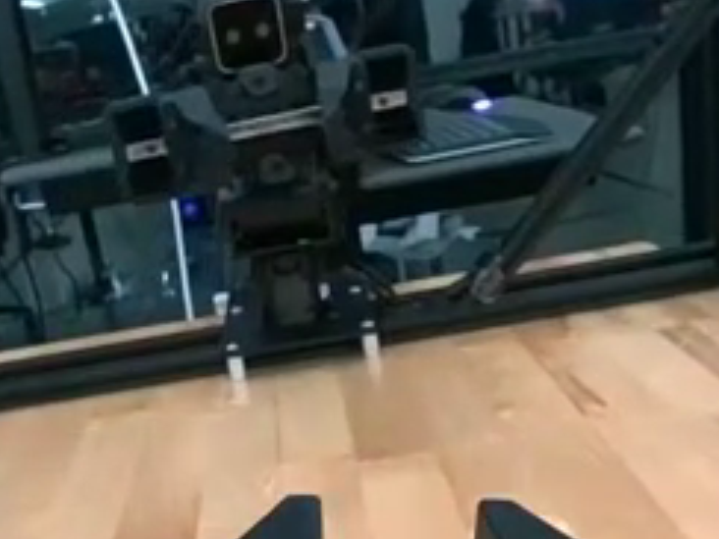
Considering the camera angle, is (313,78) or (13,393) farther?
(13,393)

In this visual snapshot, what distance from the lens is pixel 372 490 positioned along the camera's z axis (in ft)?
1.73

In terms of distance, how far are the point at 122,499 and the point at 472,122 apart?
0.94 m

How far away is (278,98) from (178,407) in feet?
0.80

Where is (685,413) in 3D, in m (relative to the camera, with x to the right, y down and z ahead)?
(0.191, 0.086, 0.566)

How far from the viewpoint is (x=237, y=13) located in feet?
1.93

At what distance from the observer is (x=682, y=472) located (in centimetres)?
49.8

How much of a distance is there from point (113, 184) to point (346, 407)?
24.55 inches

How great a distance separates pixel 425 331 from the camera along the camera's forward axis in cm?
76.7

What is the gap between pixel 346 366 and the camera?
73.2 cm

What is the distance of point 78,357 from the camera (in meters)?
0.80

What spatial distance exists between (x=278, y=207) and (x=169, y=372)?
16.1cm

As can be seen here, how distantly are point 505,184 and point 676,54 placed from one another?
0.46 metres

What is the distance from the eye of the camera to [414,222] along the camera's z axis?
1.21 metres

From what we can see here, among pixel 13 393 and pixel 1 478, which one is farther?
pixel 13 393

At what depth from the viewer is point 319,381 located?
0.71 m

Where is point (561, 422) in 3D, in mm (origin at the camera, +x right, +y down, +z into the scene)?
(122, 94, 581)

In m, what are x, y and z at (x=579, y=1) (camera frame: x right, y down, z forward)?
(0.800, -0.976, 3.679)

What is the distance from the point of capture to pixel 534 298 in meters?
0.78

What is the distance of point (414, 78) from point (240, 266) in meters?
0.25
